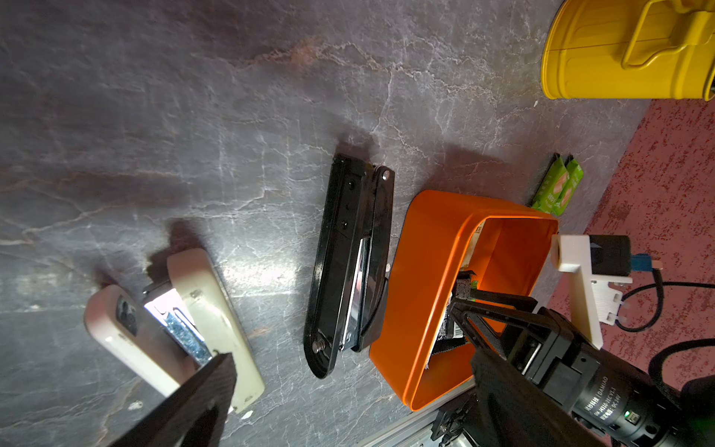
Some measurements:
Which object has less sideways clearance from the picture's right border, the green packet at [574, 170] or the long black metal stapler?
the green packet
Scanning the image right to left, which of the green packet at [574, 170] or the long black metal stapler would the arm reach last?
the long black metal stapler
